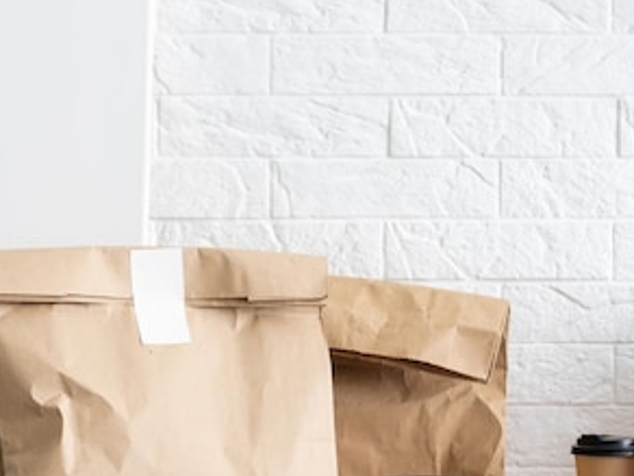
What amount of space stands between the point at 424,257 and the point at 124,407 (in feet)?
1.69

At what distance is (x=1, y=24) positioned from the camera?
183 centimetres

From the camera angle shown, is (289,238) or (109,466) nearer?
(109,466)

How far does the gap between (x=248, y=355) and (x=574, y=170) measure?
1.79 ft

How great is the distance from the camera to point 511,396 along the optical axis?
5.89 feet

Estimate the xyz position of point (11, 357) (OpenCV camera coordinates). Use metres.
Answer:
(-0.30, 0.12, 1.45)

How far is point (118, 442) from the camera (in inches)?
56.3

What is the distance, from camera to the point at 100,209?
1802mm

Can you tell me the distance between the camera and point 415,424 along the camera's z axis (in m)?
1.61

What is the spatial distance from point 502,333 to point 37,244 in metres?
0.58

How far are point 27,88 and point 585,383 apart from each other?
77cm

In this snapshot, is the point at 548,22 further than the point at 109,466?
Yes

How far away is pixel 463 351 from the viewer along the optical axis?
5.24 ft

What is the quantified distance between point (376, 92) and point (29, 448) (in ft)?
2.20

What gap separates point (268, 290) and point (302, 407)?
0.13m

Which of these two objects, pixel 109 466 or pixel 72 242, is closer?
pixel 109 466

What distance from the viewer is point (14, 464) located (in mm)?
1438

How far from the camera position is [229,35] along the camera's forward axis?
1872 mm

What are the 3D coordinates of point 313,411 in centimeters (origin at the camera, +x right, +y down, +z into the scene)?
(0, 18, 149)

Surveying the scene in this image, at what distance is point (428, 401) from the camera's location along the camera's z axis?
162 centimetres

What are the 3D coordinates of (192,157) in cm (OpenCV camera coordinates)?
(-16, -10, 185)
